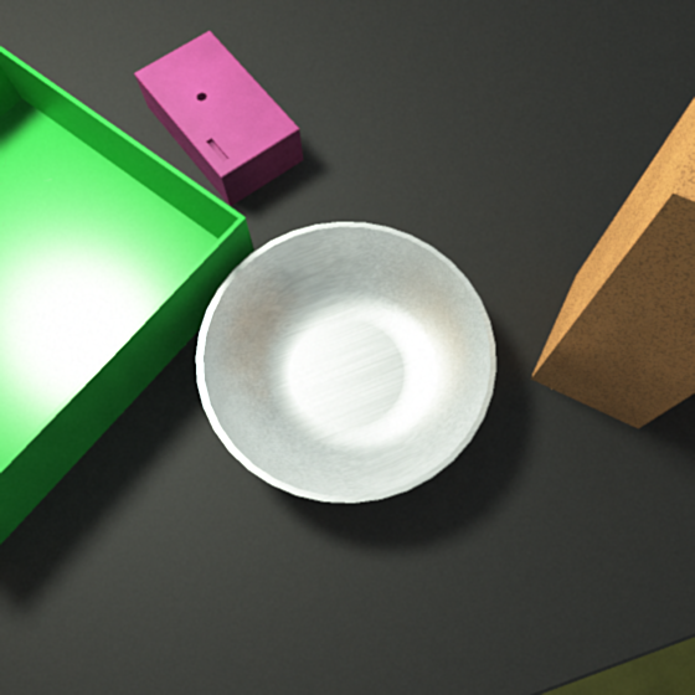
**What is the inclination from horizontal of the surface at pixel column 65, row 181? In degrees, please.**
0

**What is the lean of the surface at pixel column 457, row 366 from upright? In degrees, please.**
46

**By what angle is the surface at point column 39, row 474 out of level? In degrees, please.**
90

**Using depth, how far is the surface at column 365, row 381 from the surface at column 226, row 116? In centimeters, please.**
19.1

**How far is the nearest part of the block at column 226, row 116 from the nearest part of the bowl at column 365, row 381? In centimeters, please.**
5.9

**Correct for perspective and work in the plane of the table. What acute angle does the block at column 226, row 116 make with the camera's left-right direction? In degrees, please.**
52

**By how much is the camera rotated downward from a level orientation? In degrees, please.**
69

